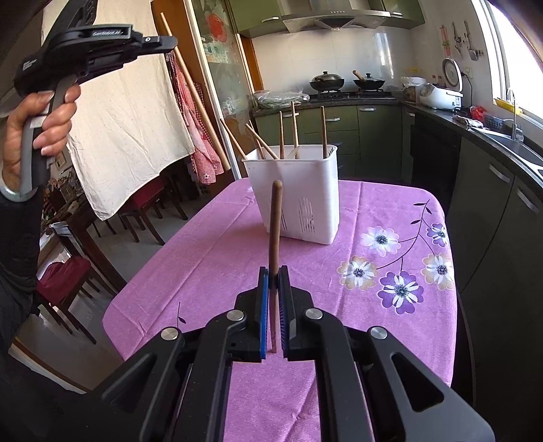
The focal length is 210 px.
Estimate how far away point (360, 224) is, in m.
0.37
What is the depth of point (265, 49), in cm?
160.1
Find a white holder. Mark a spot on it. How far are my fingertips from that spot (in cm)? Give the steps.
Where the fingertips would meet: at (271, 282), depth: about 12.9 cm
White holder: at (295, 197), depth: about 31.3 cm
Forward = object depth - fingertip depth = 31.3 - 12.9 = 18.4 cm
Right of the fingertips: about 3.8 cm
Down from the fingertips: about -7.7 cm
Straight-line distance = sqrt(forward^2 + right^2 + down^2) = sqrt(18.4^2 + 3.8^2 + (-7.7)^2) = 20.3 cm
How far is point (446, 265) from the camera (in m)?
0.24
